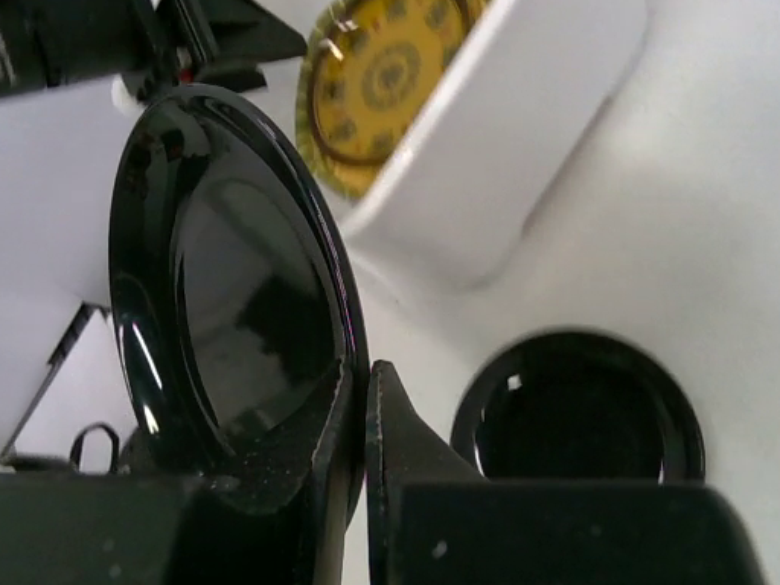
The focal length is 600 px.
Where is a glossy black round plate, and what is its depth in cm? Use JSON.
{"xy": [573, 405], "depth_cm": 36.3}
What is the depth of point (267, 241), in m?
0.18
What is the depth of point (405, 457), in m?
0.09
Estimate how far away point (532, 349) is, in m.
0.38
